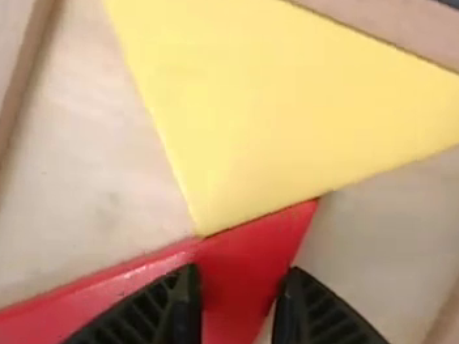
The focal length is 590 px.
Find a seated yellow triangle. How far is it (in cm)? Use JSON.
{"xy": [279, 106], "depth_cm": 12.3}
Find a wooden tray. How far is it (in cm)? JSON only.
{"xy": [52, 185], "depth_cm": 13.7}
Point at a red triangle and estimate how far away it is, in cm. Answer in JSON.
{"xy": [242, 262], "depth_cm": 13.0}
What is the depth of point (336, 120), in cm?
12.2
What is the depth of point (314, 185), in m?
0.12
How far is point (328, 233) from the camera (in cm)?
13.0
